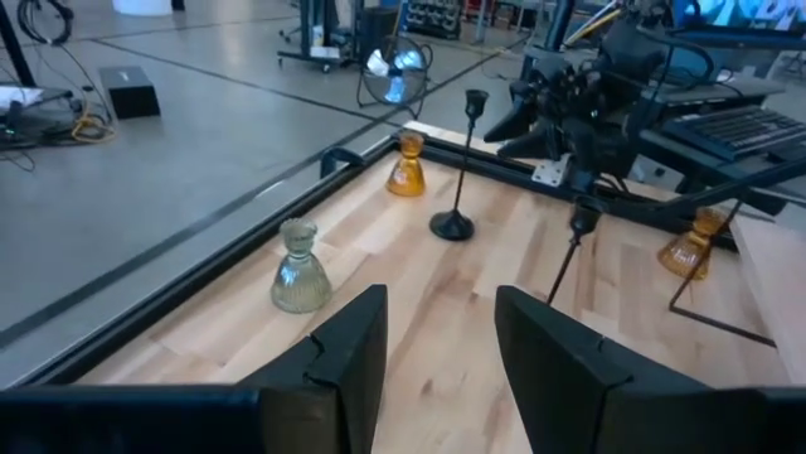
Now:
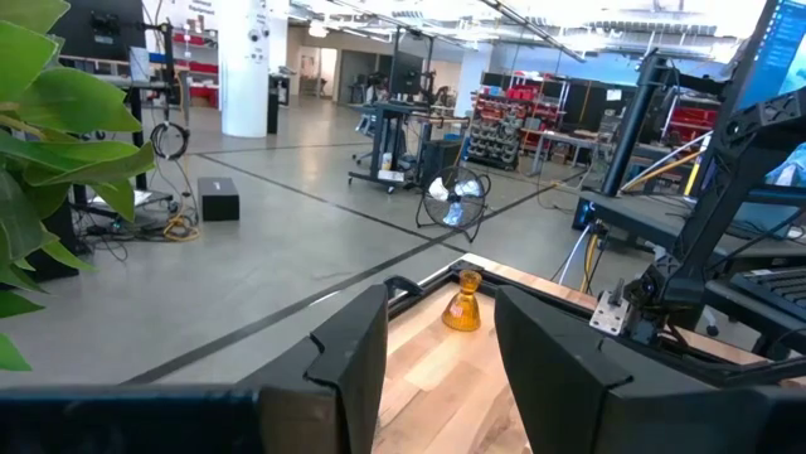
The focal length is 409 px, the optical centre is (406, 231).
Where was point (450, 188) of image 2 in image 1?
[390, 61]
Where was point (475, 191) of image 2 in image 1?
[416, 62]
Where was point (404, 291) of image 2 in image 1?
[346, 163]
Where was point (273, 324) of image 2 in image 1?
[220, 220]
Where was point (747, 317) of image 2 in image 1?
[673, 160]
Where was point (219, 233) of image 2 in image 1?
[140, 131]
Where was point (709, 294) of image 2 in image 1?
[642, 143]
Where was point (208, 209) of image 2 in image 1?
[119, 105]
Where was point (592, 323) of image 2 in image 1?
[534, 178]
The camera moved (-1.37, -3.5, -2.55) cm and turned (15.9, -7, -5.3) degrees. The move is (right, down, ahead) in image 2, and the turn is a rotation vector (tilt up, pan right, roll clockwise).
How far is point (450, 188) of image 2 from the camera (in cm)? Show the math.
Match in image 1: (390, 61)
Lens distortion: small
Corrected for the turn = (390, 61) rotated by (-15.9, 7, 5.3) degrees = (449, 184)
Parallax in y = 184 - 188 = -4 px, too small to triangulate
Estimated depth ≈ 438.1 cm
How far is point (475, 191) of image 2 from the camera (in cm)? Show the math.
Match in image 1: (416, 62)
Lens distortion: small
Corrected for the turn = (416, 62) rotated by (-15.9, 7, 5.3) degrees = (474, 187)
Parallax in y = 187 - 191 = -4 px, too small to triangulate
Estimated depth ≈ 437.0 cm
